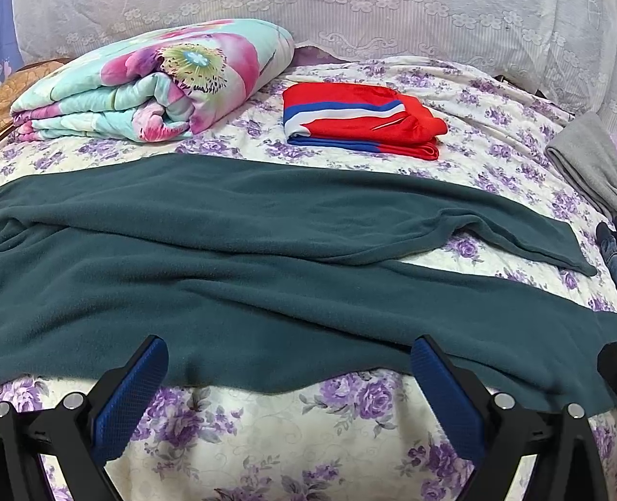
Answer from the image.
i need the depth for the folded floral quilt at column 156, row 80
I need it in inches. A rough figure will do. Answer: Roughly 10 inches.
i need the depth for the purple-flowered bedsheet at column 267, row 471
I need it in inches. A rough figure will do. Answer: Roughly 4 inches.
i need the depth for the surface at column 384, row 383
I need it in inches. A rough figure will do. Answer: Roughly 6 inches.
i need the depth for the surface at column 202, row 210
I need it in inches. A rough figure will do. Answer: Roughly 8 inches.
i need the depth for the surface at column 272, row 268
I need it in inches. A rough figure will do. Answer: Roughly 7 inches.
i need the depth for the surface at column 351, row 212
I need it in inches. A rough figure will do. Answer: Roughly 10 inches.
